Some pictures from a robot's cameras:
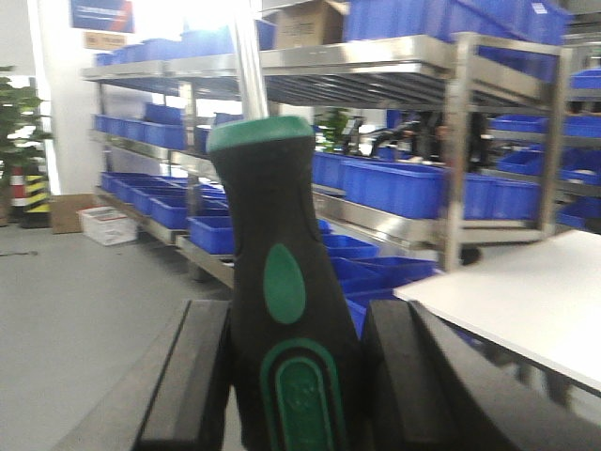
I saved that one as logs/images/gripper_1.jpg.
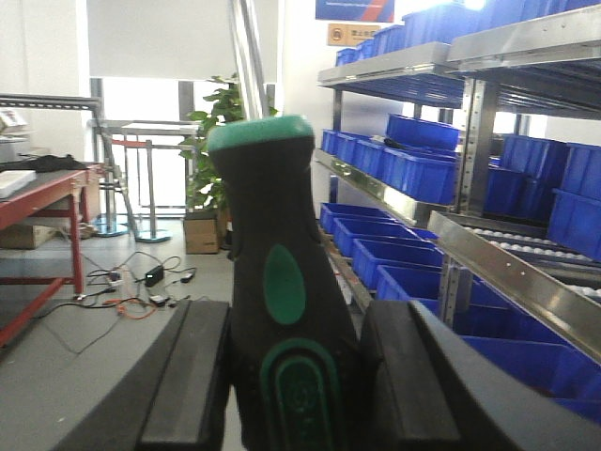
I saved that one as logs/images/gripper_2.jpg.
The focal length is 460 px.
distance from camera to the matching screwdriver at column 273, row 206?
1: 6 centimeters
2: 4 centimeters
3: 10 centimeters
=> 3
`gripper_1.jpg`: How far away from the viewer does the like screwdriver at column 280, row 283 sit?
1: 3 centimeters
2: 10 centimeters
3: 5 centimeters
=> 2
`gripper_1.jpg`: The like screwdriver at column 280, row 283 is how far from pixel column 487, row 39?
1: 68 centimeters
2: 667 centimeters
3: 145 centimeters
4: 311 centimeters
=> 3
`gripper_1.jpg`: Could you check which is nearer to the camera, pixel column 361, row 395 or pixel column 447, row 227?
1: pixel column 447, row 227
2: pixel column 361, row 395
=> 2
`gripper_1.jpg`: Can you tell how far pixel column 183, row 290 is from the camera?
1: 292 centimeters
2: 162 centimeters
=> 1
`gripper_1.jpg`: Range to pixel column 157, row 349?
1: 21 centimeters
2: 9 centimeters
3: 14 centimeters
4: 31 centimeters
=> 2
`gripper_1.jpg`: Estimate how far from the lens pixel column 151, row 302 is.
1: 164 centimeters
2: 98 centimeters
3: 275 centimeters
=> 3
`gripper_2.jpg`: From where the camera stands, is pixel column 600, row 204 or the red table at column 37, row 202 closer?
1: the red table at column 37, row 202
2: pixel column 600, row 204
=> 2
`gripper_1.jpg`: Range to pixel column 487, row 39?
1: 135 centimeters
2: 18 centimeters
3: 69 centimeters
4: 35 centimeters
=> 1
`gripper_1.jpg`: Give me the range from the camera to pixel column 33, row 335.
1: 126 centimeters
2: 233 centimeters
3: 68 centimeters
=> 2
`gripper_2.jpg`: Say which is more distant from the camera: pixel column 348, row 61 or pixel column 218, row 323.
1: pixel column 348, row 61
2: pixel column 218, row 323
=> 1
